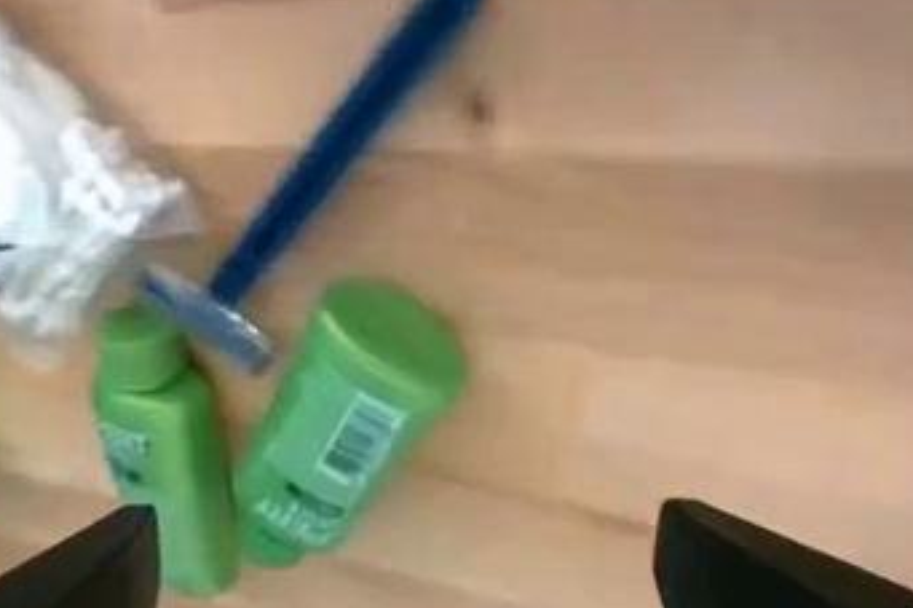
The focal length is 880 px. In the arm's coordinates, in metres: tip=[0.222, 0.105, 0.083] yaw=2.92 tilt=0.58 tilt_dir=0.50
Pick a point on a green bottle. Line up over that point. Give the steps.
Green bottle: pixel (376, 378)
Where the gripper would land: (613, 212)
Gap right in the picture ≈ -0.035 m
Gap up in the picture ≈ -0.031 m
Picture right, in the arm's axes = (cos(yaw), sin(yaw)) = (cos(2.92), sin(2.92)) = (-0.976, 0.220)
Picture up, in the arm's axes = (-sin(yaw), cos(yaw)) = (-0.220, -0.976)
Move = gap right × picture right + gap up × picture up = -0.035 × (-0.976, 0.220) + (-0.031) × (-0.220, -0.976) = (0.041, 0.023) m
Goal = tip + move = (0.222, 0.105) + (0.041, 0.023) = (0.263, 0.128) m
Length of the move = √(0.041² + 0.023²) = 0.047 m
Already lined up (within 0.02 m)? 0.047 ≥ 0.02, so no
